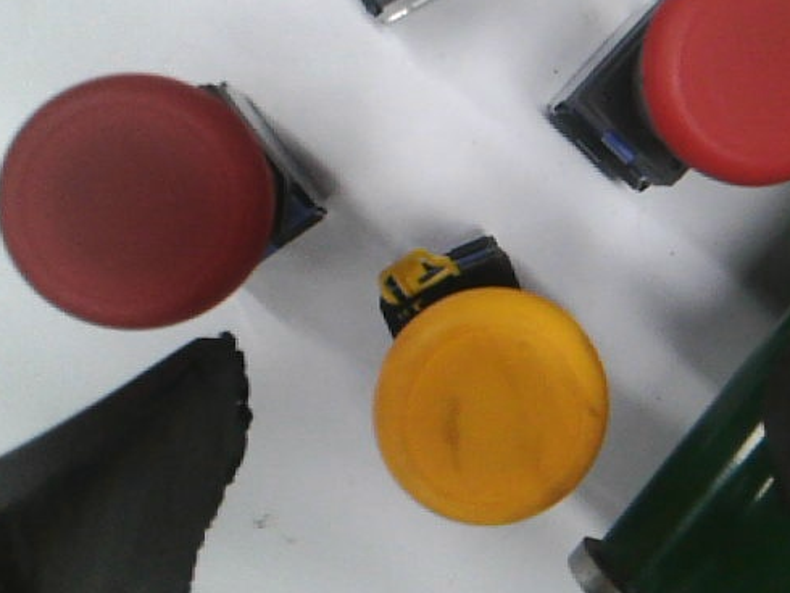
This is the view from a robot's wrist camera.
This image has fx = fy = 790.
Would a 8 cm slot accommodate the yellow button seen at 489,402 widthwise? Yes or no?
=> yes
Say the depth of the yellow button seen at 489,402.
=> 12.6 cm
